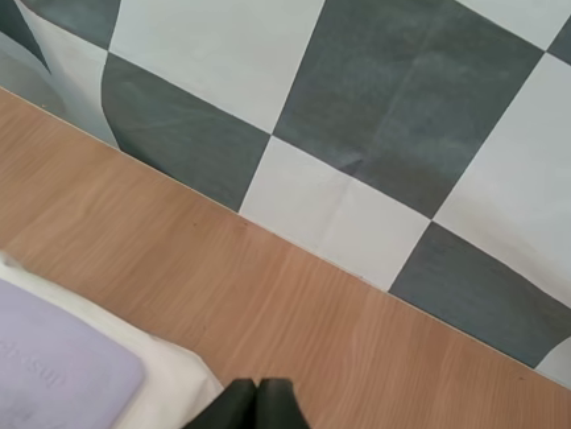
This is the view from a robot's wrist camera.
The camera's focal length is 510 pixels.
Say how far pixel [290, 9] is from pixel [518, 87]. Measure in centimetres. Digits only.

17.5

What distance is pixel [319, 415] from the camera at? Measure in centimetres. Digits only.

36.2

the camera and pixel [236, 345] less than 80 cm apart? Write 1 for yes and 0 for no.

1

